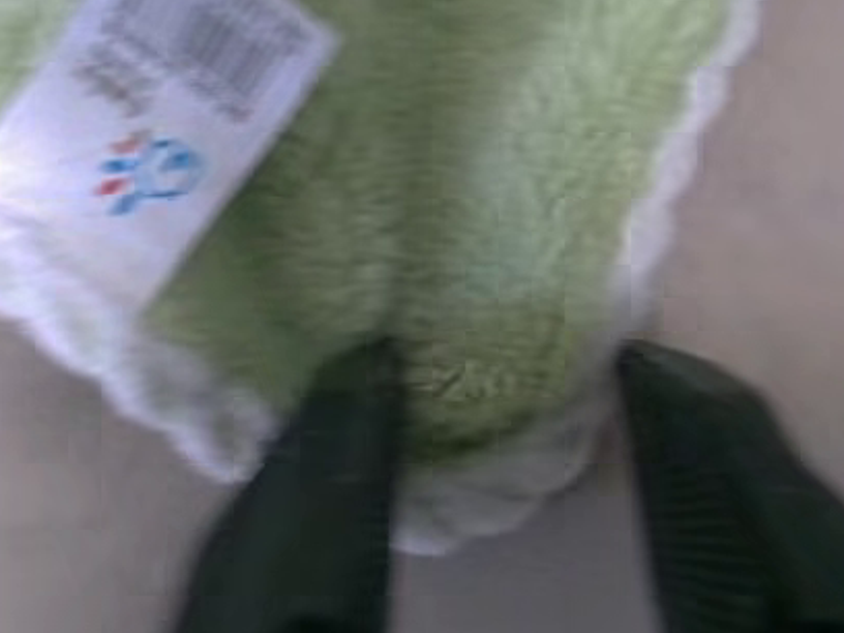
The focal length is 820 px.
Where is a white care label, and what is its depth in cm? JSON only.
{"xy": [187, 61], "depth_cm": 8.5}
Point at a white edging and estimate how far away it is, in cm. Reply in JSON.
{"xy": [158, 385], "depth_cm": 9.5}
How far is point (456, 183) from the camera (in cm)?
9.5
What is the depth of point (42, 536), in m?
0.095
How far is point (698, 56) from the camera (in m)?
0.104
